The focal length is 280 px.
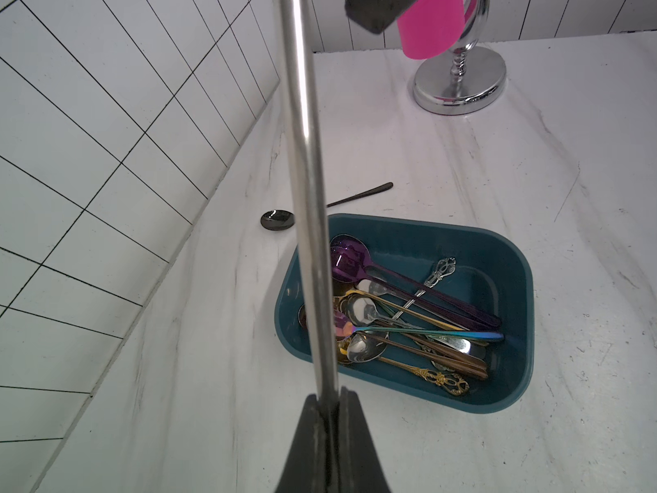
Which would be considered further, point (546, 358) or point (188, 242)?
point (188, 242)

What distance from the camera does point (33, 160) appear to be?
1.023 feet

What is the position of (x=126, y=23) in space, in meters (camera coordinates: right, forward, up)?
(-0.270, 0.369, 0.278)

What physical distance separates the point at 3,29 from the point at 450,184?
0.524 metres

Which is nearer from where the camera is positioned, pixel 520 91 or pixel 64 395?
pixel 64 395

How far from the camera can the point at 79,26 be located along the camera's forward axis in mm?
328

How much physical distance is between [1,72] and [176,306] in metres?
0.300

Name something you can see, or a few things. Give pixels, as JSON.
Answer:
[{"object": "spoon", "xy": [305, 171]}]

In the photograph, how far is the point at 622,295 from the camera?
283 mm

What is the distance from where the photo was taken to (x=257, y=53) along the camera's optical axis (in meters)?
0.579

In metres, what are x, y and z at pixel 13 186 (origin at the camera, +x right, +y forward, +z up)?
(-0.345, 0.302, 0.062)

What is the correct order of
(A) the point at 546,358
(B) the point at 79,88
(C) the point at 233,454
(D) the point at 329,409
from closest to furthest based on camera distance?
1. (D) the point at 329,409
2. (A) the point at 546,358
3. (C) the point at 233,454
4. (B) the point at 79,88

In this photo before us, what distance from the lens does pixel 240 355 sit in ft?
1.152

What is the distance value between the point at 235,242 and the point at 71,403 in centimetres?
29.4

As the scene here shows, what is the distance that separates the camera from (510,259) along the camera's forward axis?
0.880 feet

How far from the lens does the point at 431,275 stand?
1.073 feet

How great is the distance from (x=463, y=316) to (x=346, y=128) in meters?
0.348

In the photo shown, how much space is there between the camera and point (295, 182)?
63mm
